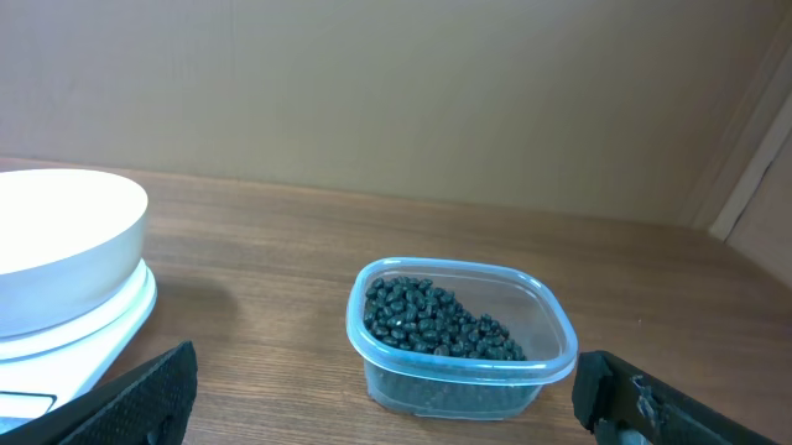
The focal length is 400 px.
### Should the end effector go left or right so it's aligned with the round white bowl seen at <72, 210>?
left

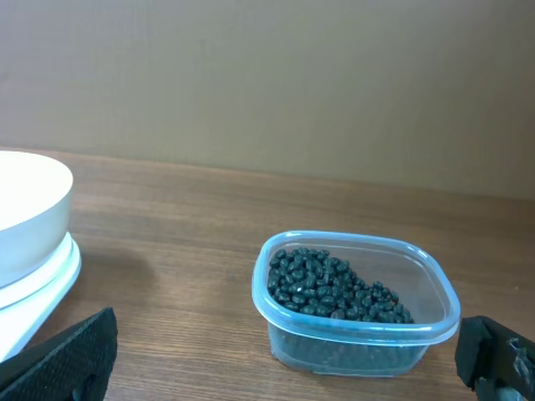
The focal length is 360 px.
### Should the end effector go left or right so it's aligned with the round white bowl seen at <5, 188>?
left

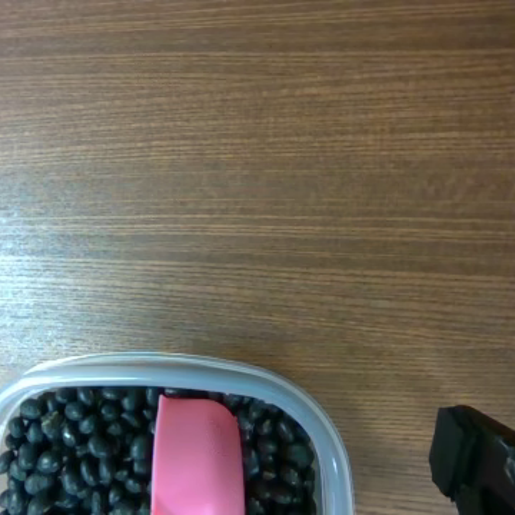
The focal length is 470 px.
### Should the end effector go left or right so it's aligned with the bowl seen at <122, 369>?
left

